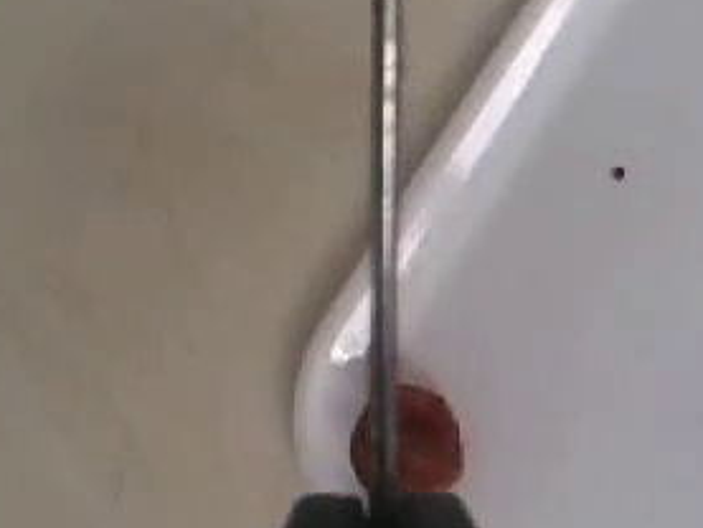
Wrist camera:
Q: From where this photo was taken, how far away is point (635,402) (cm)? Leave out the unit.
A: 26.3
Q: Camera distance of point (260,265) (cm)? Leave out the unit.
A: 34.6
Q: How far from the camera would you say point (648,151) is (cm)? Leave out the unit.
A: 27.8
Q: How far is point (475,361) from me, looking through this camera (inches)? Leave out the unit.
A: 11.4
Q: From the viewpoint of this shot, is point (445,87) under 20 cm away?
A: no
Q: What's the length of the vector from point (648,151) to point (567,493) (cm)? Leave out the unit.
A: 7.7
